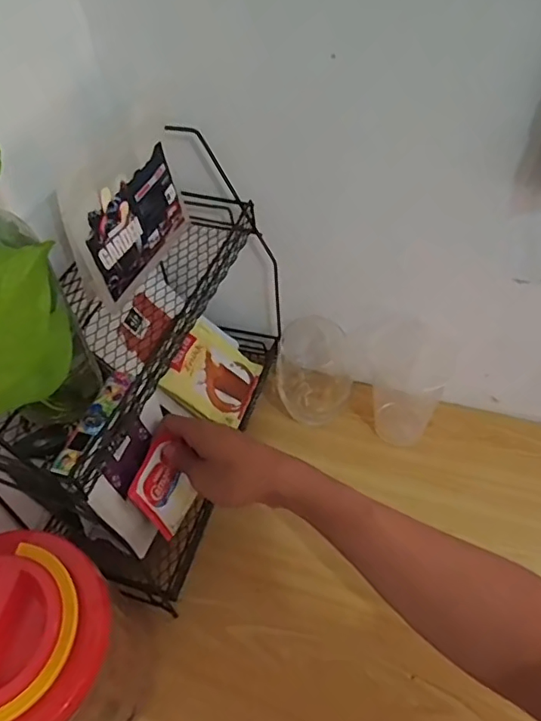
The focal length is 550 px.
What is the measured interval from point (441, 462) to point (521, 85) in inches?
14.72

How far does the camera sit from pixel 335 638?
49.9 centimetres

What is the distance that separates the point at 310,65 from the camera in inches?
18.21

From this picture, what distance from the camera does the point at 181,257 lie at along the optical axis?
518mm

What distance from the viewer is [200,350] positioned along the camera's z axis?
0.603m

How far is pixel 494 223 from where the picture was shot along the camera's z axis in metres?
0.460

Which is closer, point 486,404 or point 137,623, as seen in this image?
point 137,623

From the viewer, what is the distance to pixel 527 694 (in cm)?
34.9

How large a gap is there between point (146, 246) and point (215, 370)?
0.173 meters

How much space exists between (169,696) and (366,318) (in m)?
0.397

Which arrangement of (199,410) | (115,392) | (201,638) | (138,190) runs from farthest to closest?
(199,410) > (201,638) > (138,190) > (115,392)

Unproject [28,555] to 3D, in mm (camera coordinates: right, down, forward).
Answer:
(-172, 139, 390)

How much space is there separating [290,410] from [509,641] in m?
0.337

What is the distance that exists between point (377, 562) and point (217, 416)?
9.80 inches

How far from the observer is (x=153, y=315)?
587mm

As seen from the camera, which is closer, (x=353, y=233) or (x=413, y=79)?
(x=413, y=79)

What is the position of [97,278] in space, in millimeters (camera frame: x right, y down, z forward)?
(-139, -66, 441)

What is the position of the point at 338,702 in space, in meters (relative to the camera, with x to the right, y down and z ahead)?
(0.058, 0.293, 0.470)

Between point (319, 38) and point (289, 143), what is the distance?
0.085 m

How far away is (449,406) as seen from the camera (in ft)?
2.055

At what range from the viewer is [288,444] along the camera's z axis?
2.021 ft

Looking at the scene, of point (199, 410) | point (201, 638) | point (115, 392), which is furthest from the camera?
point (199, 410)

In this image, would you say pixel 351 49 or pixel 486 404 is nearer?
pixel 351 49
